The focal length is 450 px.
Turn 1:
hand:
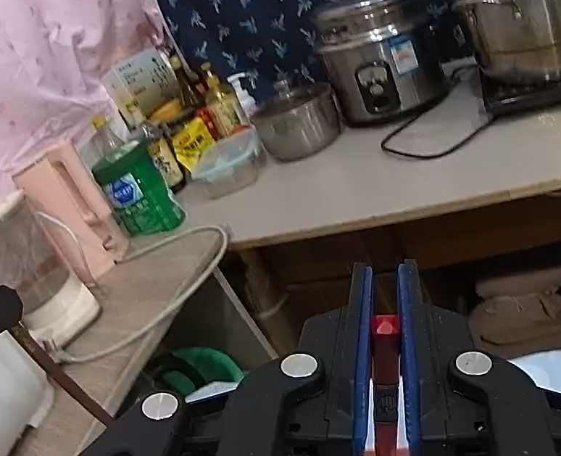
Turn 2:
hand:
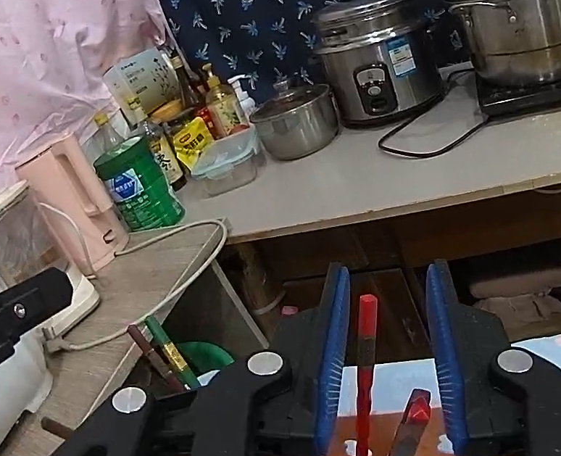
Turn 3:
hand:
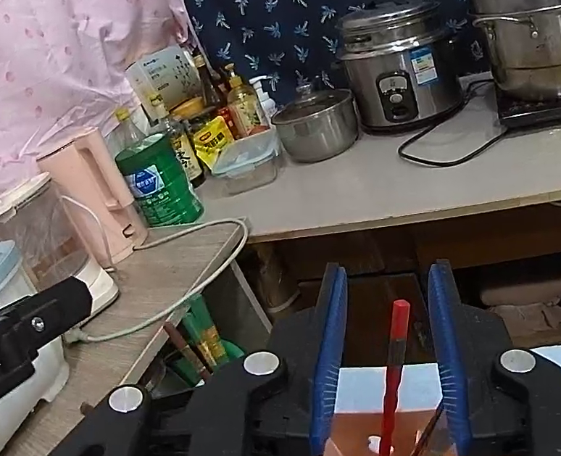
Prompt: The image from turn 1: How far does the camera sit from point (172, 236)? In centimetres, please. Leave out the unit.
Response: 79.6

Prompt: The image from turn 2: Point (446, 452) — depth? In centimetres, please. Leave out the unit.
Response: 23.9

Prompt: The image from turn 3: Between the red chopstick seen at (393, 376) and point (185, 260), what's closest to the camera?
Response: red chopstick seen at (393, 376)

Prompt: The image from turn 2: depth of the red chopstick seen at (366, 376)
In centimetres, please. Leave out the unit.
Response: 22.1

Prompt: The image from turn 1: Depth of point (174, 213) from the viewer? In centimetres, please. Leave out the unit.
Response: 89.4

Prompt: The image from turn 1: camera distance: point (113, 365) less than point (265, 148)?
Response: Yes.

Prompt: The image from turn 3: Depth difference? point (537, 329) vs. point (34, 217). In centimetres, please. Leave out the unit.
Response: 35.4

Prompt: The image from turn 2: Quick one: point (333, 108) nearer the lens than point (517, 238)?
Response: No.

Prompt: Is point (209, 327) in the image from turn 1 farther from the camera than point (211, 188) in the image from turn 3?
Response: No.

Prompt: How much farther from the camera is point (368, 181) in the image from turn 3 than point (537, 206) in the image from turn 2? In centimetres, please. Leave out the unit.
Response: 13.9

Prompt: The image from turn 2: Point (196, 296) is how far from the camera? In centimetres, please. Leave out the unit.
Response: 82.0

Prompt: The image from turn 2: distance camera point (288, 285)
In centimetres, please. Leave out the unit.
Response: 95.6

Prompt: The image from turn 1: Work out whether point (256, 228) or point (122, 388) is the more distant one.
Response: point (256, 228)

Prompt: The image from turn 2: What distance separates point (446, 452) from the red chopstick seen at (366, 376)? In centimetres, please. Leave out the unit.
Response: 8.4

